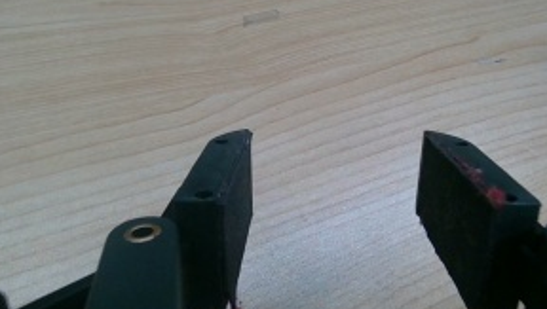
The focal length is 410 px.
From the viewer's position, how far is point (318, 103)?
0.610ft

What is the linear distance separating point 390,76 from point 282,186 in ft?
0.284

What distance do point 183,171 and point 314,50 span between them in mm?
97

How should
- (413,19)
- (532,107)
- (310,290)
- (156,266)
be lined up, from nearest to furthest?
1. (156,266)
2. (310,290)
3. (532,107)
4. (413,19)

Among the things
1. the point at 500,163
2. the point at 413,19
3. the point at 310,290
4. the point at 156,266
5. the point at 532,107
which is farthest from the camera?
the point at 413,19

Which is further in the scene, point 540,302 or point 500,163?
point 500,163

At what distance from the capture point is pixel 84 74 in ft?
0.635

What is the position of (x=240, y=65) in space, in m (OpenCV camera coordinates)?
(-0.016, -0.044, 0.202)

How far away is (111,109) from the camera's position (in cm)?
18.0

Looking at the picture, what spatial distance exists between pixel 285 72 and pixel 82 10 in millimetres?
120

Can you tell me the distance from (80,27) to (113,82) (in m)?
0.051

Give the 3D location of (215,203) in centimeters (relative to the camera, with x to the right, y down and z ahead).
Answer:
(-1.0, 0.8, 7.2)

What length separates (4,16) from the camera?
222 millimetres

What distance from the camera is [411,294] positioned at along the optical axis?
0.426 feet

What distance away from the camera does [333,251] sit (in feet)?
0.457

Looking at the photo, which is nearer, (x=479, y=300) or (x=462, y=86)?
(x=479, y=300)

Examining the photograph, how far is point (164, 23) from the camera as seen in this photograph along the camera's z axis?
0.223 meters

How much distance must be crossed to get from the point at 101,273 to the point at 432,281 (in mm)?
108

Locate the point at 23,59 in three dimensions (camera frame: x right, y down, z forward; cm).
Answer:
(-11.8, -4.5, 19.9)

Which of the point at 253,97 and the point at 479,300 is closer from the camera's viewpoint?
the point at 479,300

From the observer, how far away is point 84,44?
0.685ft

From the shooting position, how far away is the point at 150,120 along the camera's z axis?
17.6 cm

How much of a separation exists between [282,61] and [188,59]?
0.046m
